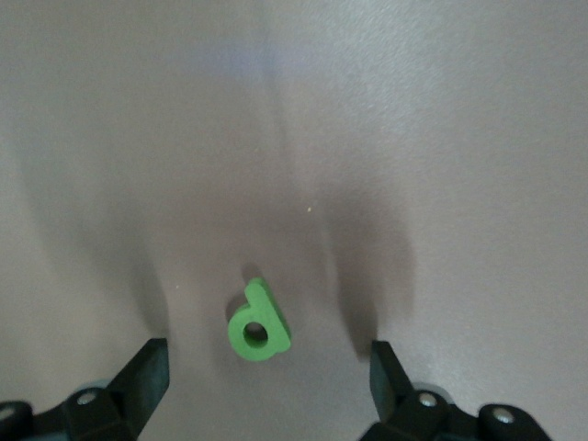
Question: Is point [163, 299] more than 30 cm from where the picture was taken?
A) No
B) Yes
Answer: A

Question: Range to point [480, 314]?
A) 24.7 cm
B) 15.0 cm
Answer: B

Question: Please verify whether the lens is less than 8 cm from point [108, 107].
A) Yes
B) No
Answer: B

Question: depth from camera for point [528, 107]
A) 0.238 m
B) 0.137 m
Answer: B

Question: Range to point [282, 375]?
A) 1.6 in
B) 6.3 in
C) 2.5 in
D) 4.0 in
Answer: B

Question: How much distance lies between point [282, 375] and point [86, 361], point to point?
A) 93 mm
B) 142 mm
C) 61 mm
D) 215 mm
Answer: A

